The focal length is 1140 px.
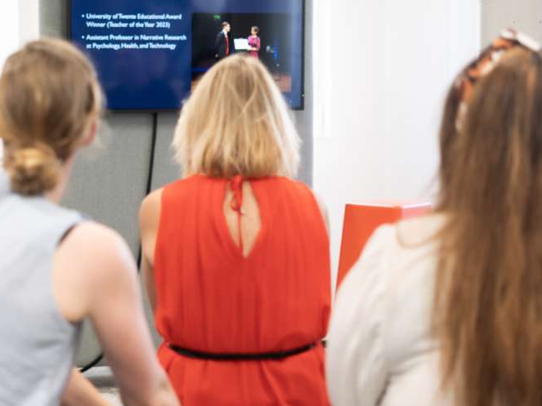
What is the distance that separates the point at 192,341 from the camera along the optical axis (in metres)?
2.35

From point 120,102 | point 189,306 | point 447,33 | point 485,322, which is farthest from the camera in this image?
point 447,33

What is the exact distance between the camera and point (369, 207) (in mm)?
3507

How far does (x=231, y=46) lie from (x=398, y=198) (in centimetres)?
281

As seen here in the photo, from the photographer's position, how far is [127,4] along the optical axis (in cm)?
363

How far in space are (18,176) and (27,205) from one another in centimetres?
4

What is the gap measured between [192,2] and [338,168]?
3.03 meters

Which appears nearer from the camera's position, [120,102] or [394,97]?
[120,102]

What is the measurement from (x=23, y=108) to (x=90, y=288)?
28cm

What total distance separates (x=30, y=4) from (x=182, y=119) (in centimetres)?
151

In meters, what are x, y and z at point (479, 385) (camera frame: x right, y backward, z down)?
(0.26, -1.44, 0.23)

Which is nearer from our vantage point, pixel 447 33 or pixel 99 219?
pixel 99 219

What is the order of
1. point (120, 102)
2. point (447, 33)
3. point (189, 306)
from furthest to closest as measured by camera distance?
point (447, 33), point (120, 102), point (189, 306)

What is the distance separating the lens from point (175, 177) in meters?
3.75

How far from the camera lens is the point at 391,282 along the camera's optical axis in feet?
4.91

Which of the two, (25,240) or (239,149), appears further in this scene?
(239,149)

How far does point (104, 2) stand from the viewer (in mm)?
3588

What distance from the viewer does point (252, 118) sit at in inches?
94.3

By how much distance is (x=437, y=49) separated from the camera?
6320mm

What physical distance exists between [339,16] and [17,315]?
5337mm

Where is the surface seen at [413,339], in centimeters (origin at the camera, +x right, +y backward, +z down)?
(18, -150, 18)

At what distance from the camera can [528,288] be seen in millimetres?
1443

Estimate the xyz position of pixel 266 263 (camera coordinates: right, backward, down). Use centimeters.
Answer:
(-1, -230, 12)
